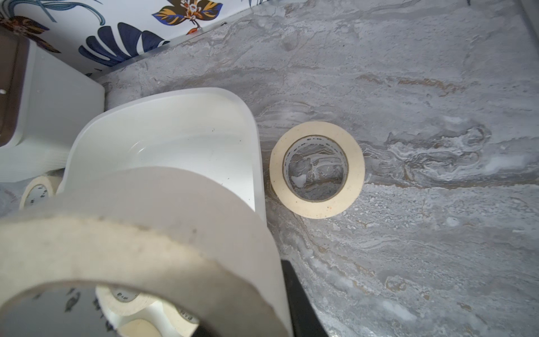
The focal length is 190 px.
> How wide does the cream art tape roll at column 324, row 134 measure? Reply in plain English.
Roughly 11.5 cm.
